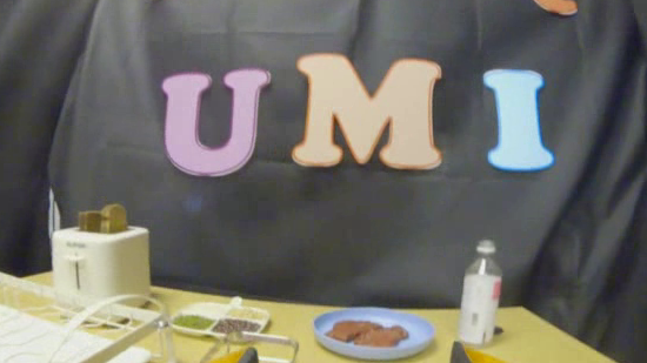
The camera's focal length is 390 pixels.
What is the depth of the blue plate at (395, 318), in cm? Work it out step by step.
Actual span ~ 18.6 cm
Opposite edges: (315, 334), (433, 334)
Span in the image = 433 - 315 = 118 px
Depth = focal length * actual span / span in the image = 390 * 18.6 / 118 = 61.5 cm
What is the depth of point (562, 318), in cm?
84.5
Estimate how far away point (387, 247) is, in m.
0.904
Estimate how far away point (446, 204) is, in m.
0.901
